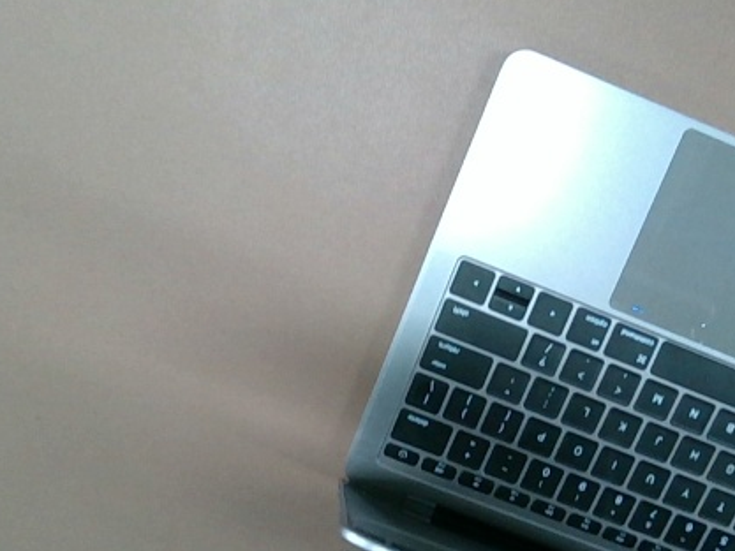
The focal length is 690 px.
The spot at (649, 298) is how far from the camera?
30.0 cm.
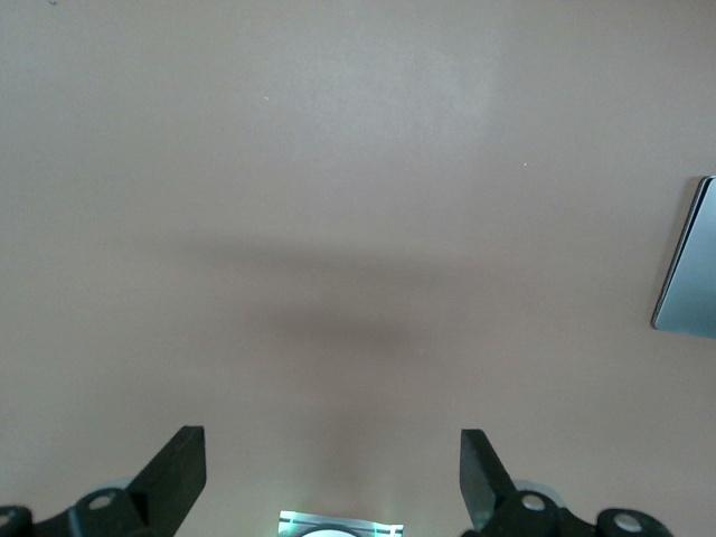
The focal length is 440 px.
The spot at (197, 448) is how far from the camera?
14.4 cm.
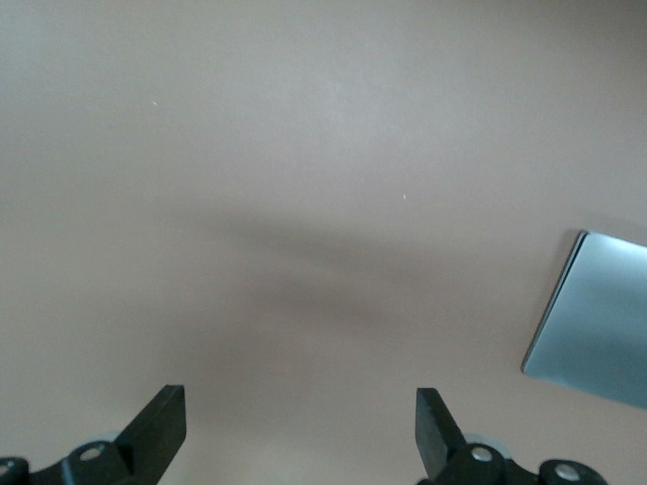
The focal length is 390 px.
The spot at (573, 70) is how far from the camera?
45.3 cm.
